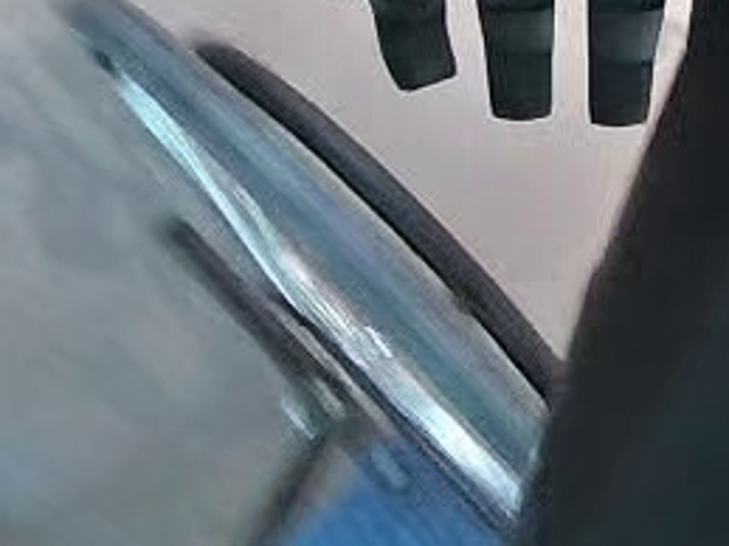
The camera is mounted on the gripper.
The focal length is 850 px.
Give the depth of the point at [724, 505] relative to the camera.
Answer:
Depth: 5.7 centimetres.
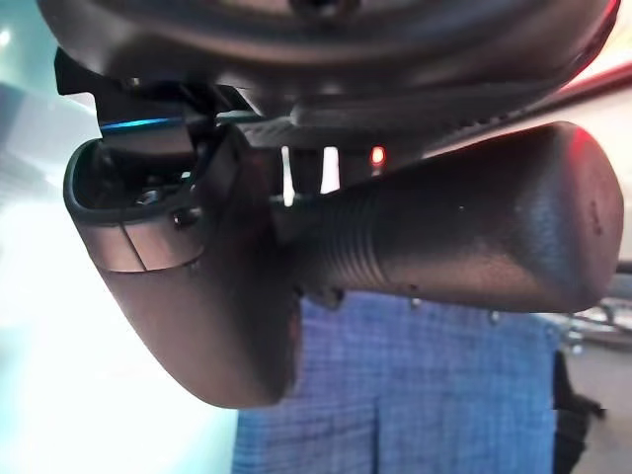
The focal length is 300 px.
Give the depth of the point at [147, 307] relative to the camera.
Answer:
Depth: 6.8 centimetres.
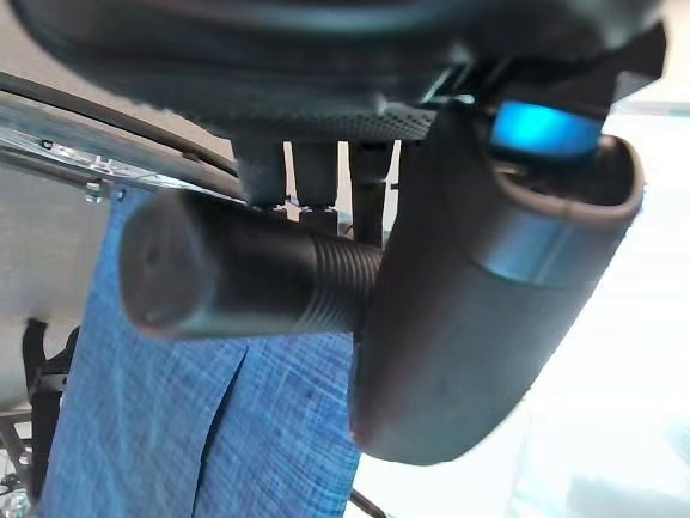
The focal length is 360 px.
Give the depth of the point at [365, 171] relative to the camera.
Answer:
Depth: 13.9 centimetres.
